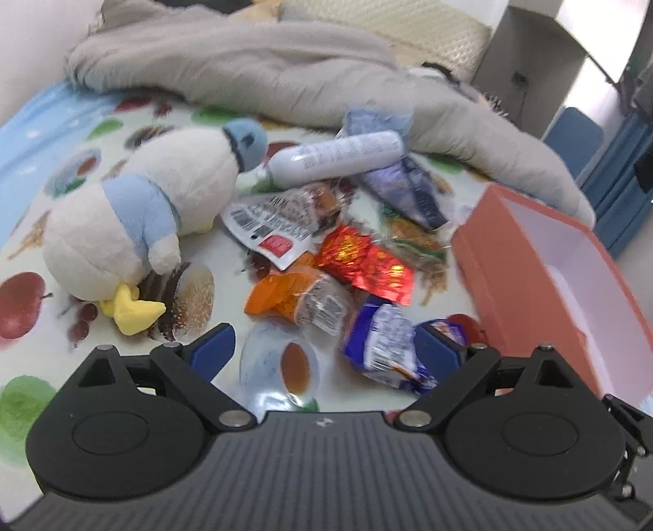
From the viewpoint of this photo, the point at x=112, y=239 is 178 millimeters away.
Seen from the camera, the point at x=528, y=121 lies at a depth of 1530 millimeters.
Along the camera's viewing axis, the point at x=572, y=141 is 1219 millimeters out.
The point at x=396, y=78 is at a depth of 606 millimeters.
Given the point at x=214, y=199 and the point at x=518, y=103, the farther one from the lens is the point at x=518, y=103.
In the real scene, the point at x=572, y=141 and the point at x=262, y=349 are separated by 1892 millimeters, point to point.
The point at x=262, y=349 lies at roughly 250 millimeters from the camera.
